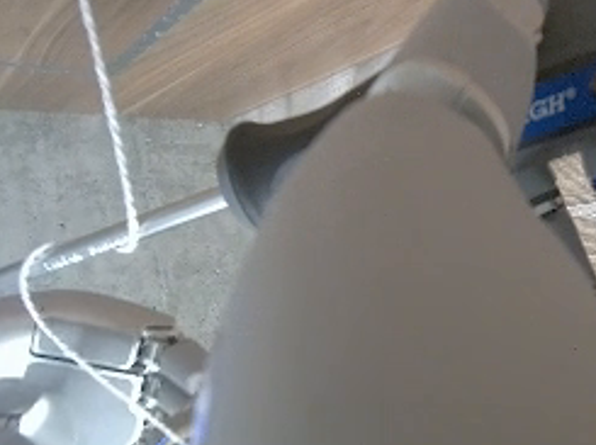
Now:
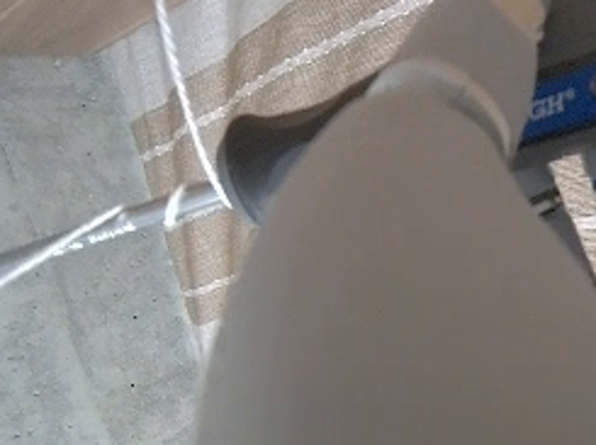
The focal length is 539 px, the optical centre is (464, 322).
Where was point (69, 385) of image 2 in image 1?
hidden
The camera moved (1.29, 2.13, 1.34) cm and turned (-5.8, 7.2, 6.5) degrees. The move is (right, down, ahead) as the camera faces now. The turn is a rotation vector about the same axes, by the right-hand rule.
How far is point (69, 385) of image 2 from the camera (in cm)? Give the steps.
In image 1: hidden, so can't triangulate
Depth by eye ≈ 82.8 cm
